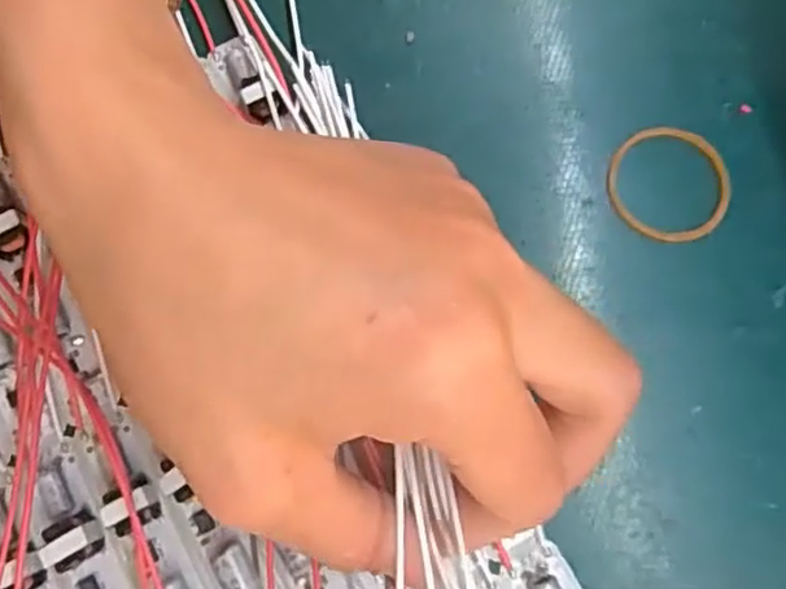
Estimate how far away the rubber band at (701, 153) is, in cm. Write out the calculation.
Opposite edges: (604, 185), (732, 185)
True span ≈ 3.3 cm
Span in the image = 732 - 604 = 128 px
Focal length ≈ 780 px
Distance from the camera = focal length * true span / span in the image = 780 * 3.3 / 128 = 20.1 cm
